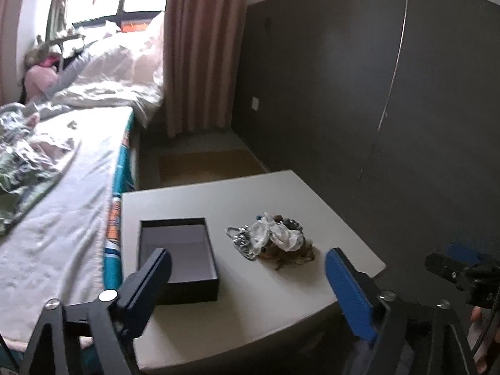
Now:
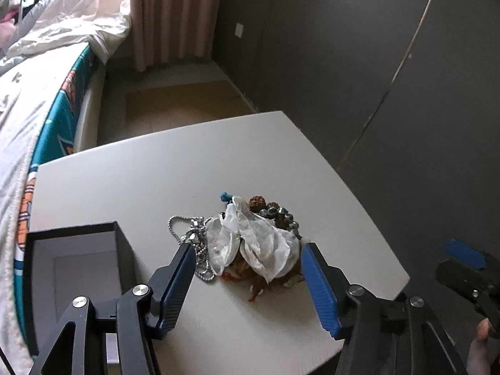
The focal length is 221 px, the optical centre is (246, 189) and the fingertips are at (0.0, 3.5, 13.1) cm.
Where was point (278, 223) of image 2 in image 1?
[290, 227]
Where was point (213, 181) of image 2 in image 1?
[244, 210]
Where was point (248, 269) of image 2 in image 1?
[274, 248]
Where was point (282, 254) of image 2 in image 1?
[293, 239]
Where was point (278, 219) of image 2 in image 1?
[290, 225]
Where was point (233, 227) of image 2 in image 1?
[266, 225]
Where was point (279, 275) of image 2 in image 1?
[291, 249]
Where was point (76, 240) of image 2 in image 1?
[172, 231]
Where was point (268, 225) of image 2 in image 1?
[285, 227]
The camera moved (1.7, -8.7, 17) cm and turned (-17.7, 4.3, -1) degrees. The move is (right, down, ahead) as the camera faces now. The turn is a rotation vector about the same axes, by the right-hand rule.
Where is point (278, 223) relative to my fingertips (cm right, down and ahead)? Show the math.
In image 1: (290, 227)
Lens distortion: small
Corrected for the turn = (290, 227) rotated by (17.7, -4.3, 1) degrees = (273, 159)
Shift in y = 159 − 223 = -64 px
Pixels from centre = 159 − 189 = -30 px
Depth = (focal length × move down − pixels from centre × move ahead) / shift = (221 × (-8.7) − (-30) × 17) / (-64) = (-1922.7 − (-510)) / (-64) = -1412.7 / (-64) = 22.1 cm
Right of the camera = (x − centre x) × depth / focal length = (278 − 246) × 22.1 / 221 = 3.2 cm
Down from the camera = (y − centre y) × depth / focal length = (223 − 189) × 22.1 / 221 = 3.4 cm
Offset = (right, down, depth) − fingertips = (3.2, 3.4, 22.1) − (0.0, 3.5, 13.1) = (3.2, -0.1, 9.0) cm
Between the fingers? no
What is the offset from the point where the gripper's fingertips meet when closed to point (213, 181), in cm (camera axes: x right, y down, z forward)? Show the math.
In image 1: (244, 210)
Lens distortion: small
Corrected for the turn = (244, 210) rotated by (17.7, -4.3, 1) degrees = (227, 141)
Shift in y = 141 − 181 = -40 px
Pixels from centre = 141 − 189 = -48 px
Depth = (focal length × move down − pixels from centre × move ahead) / shift = (221 × (-8.7) − (-48) × 17) / (-40) = (-1922.7 − (-816)) / (-40) = -1106.7 / (-40) = 27.7 cm
Right of the camera = (x − centre x) × depth / focal length = (213 − 246) × 27.7 / 221 = -4.1 cm
Down from the camera = (y − centre y) × depth / focal length = (181 − 189) × 27.7 / 221 = -1.0 cm
Offset = (right, down, depth) − fingertips = (-4.1, -1.0, 27.7) − (0.0, 3.5, 13.1) = (-4.1, -4.5, 14.6) cm
Between the fingers? no
